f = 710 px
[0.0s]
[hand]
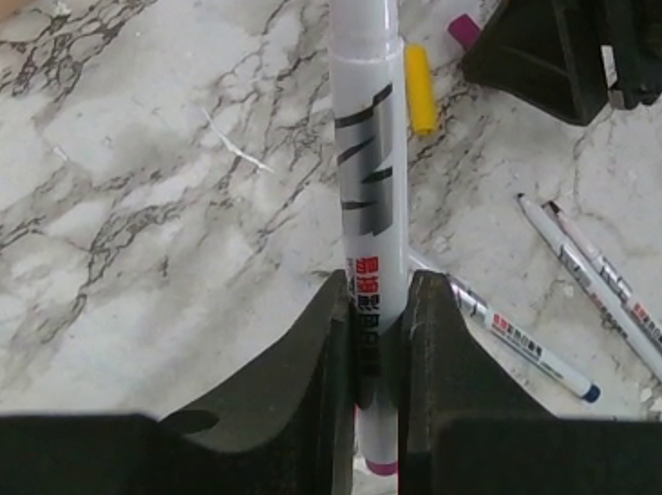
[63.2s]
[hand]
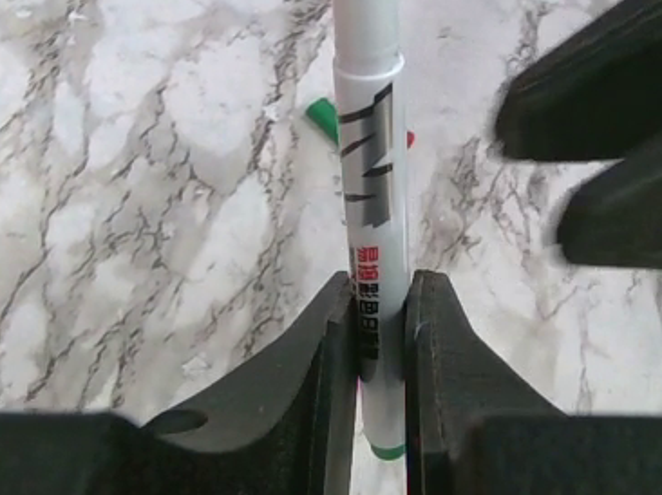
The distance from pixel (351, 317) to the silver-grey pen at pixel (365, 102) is 4 cm.
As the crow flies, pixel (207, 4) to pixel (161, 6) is 2 cm.
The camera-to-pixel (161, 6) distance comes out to 32 cm.
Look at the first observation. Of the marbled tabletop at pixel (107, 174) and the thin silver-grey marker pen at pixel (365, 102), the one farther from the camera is the marbled tabletop.
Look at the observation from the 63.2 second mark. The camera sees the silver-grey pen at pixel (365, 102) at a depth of 9 cm.
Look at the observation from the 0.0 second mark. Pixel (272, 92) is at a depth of 31 cm.
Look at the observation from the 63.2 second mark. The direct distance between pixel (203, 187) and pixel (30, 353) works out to 9 cm.
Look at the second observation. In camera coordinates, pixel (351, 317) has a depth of 12 cm.
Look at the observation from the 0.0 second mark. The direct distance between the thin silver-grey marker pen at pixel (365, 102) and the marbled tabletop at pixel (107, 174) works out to 21 cm.
